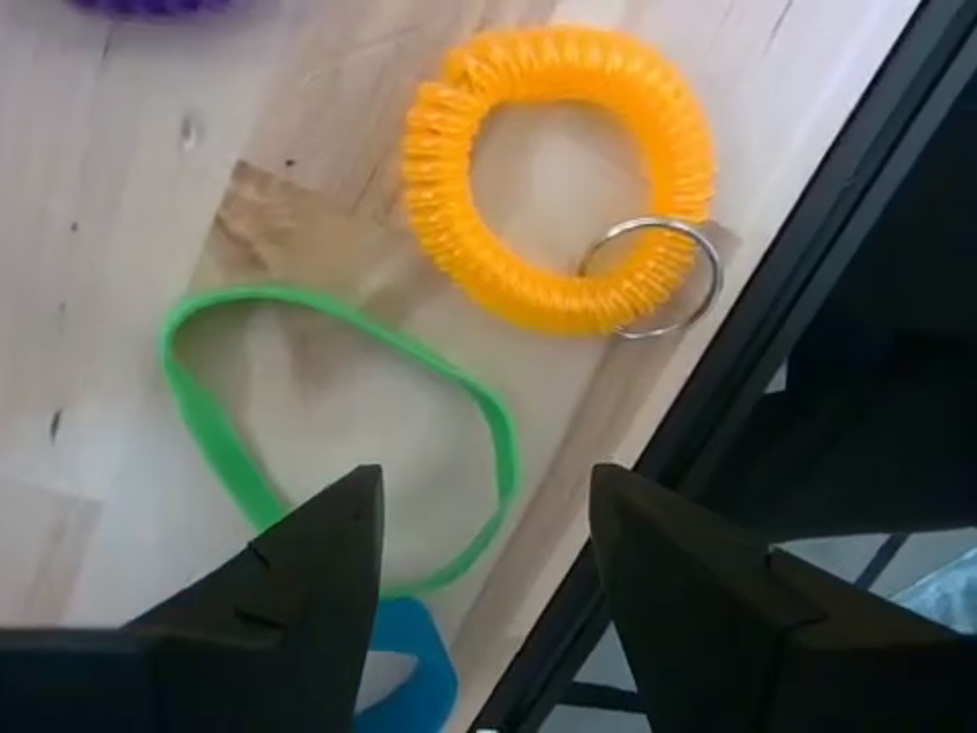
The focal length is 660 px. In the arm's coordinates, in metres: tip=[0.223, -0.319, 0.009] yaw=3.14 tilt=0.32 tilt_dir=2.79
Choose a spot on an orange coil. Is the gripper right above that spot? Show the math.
Orange coil: pixel (542, 64)
Spot straight below the gripper: (461, 438)
Offset right in the picture ≈ 0.011 m
Offset up in the picture ≈ 0.064 m
Picture right, in the arm's axes = (cos(yaw), sin(yaw)) = (cos(3.14), sin(3.14)) = (-1.000, 0.002)
Picture up, in the arm's axes = (-sin(yaw), cos(yaw)) = (-0.002, -1.000)
Move = offset right · picture right + offset up · picture up = 0.011 · (-1.000, 0.002) + 0.064 · (-0.002, -1.000) = (-0.011, -0.064) m
Goal = tip + move = (0.223, -0.319) + (-0.011, -0.064) = (0.212, -0.383) m
Distance to move = √((-0.011)² + (-0.064)²) = 0.065 m
Lined up (within 0.02 m)? 0.065 ≥ 0.02, so no
